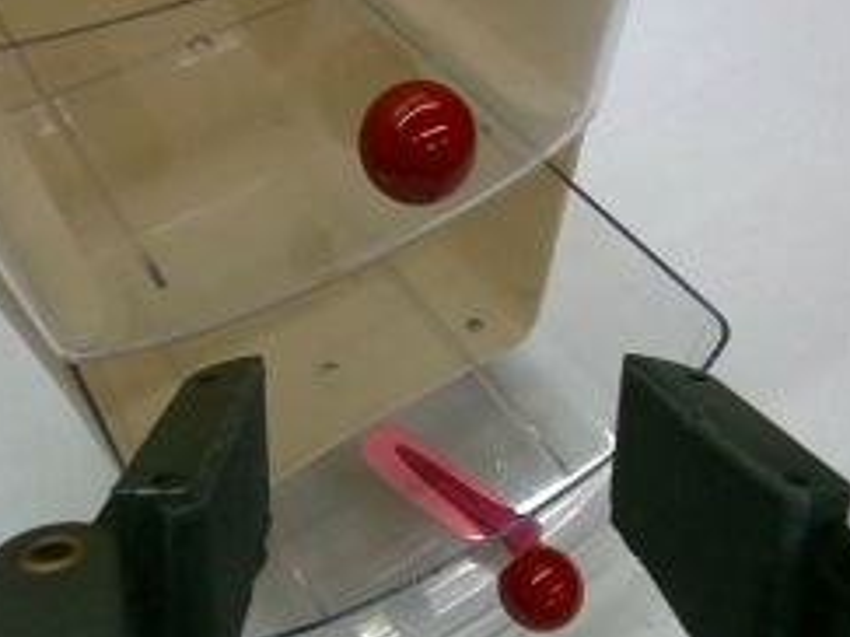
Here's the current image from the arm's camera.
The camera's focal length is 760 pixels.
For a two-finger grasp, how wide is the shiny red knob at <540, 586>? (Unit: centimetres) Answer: about 1.7 centimeters
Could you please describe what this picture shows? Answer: Two dark gripper fingers are in front of a cream-coloured unit with clear drawers and round red knobs, and a pink clip-like item lies in the lower open drawer.
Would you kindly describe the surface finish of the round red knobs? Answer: Smooth and glossy.
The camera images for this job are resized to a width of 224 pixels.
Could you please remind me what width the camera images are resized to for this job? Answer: 224 pixels
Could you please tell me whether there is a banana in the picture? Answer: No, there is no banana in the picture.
